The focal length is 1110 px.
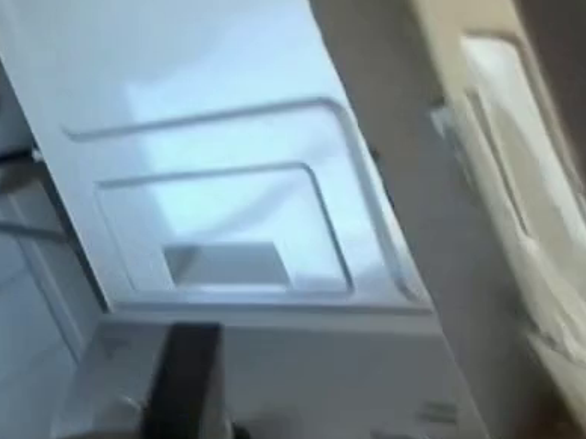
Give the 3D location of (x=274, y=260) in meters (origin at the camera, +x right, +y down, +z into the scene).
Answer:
(-0.012, 0.027, 0.727)

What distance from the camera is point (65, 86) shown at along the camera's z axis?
0.785 m

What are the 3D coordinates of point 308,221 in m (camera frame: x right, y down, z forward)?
(0.010, 0.001, 0.689)

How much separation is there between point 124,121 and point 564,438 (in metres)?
0.437

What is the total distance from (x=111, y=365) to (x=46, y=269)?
10.50 inches

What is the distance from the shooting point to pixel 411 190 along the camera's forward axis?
386mm

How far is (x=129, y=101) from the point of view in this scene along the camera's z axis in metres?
0.749

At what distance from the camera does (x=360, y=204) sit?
655mm

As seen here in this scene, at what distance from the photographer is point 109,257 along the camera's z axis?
33.33 inches

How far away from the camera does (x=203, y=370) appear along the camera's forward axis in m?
0.140

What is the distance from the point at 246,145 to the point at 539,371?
322 millimetres

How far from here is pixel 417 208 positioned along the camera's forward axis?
0.390 m

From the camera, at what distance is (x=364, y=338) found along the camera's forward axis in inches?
26.74

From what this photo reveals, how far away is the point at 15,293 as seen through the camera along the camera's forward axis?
1034 mm

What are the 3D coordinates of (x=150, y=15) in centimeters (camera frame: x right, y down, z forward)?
(-8.9, -12.8, 69.9)
